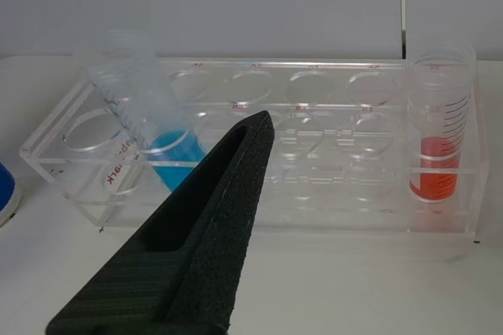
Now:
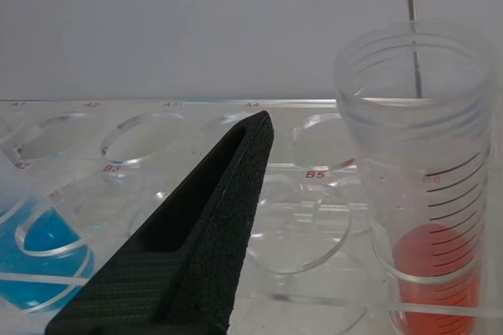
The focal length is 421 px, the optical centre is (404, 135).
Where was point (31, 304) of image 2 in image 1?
hidden
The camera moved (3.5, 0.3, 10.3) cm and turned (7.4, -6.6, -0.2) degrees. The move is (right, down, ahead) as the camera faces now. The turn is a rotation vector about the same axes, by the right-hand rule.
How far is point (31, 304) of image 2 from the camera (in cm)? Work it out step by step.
Match in image 1: hidden, so can't triangulate
Depth by eye ≈ 15.5 cm
